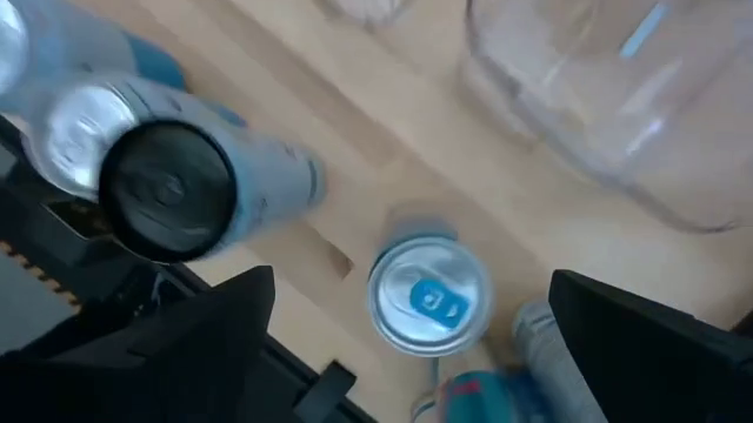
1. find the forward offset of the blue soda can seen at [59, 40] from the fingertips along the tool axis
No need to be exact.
About 0.10 metres
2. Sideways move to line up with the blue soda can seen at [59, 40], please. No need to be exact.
Left: 0.16 metres
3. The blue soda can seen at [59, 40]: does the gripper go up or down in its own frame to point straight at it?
Up
